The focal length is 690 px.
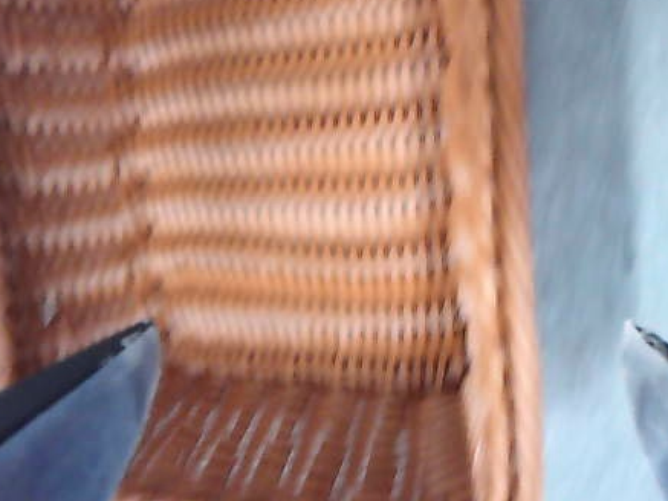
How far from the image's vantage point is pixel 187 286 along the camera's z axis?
0.291 metres

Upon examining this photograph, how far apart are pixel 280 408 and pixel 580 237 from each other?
0.416 ft

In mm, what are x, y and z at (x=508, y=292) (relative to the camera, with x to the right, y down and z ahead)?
(44, 11, 171)

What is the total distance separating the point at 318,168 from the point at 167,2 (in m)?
0.088

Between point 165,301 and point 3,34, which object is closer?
point 3,34

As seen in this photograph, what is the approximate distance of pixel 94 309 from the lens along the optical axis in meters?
0.272

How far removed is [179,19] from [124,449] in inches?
8.15

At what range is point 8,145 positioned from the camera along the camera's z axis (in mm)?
241

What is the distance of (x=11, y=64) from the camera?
0.239 m

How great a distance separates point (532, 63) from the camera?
0.216 metres

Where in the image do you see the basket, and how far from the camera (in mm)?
(286, 181), 262 mm

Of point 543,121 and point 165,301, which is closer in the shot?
point 543,121

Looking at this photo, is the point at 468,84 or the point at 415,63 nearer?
the point at 468,84

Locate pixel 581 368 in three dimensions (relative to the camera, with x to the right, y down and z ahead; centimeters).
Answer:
(8.4, 4.0, 23.0)

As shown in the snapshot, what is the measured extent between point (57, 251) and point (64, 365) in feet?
0.596

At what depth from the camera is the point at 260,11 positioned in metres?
0.253

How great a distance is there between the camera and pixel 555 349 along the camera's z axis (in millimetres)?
232

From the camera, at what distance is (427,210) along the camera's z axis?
0.240 metres
